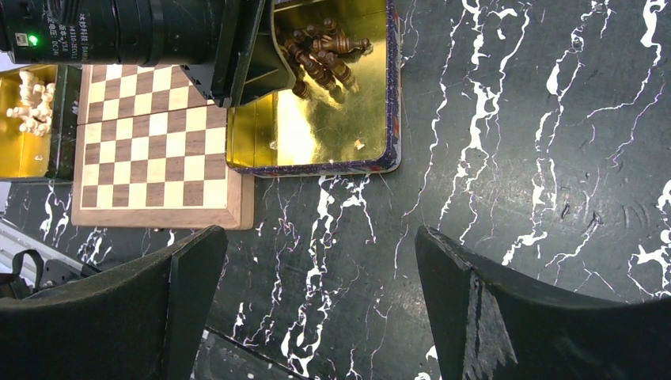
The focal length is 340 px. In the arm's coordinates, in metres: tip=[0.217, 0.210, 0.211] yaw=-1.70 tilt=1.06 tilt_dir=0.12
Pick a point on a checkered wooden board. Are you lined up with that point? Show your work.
Checkered wooden board: pixel (157, 182)
Spot straight below the gripper: (407, 236)
Error right in the picture ≈ -0.299 m
Error up in the picture ≈ 0.069 m
Picture right, in the arm's axes = (cos(yaw), sin(yaw)) = (cos(-1.70), sin(-1.70)) = (-0.129, -0.992)
Picture up, in the arm's axes = (-sin(yaw), cos(yaw)) = (0.992, -0.129)
Move = error right × picture right + error up × picture up = -0.299 × (-0.129, -0.992) + 0.069 × (0.992, -0.129) = (0.107, 0.288) m
Target = tip + move = (0.217, 0.210) + (0.107, 0.288) = (0.324, 0.498) m
Distance to move = √(0.107² + 0.288²) = 0.307 m
Lined up (within 0.02 m)? 0.307 ≥ 0.02, so no
